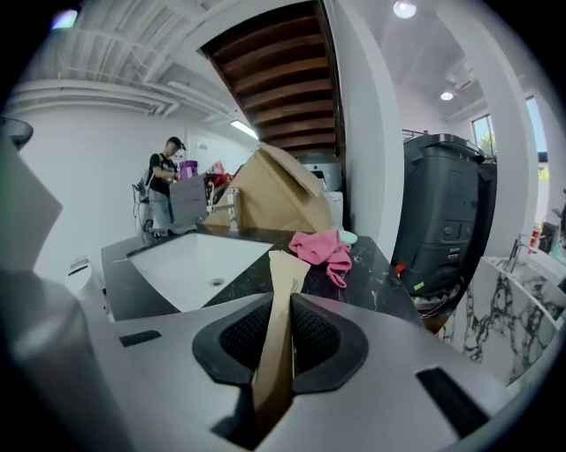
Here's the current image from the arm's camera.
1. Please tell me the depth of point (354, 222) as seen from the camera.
1.184 m.
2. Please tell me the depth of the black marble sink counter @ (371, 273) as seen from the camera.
0.216 m.
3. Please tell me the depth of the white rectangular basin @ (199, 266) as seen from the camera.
0.266 m.
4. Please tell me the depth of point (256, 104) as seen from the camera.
1.389 m.
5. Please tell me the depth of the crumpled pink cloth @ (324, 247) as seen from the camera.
0.275 m.
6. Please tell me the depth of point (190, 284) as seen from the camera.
0.202 m.
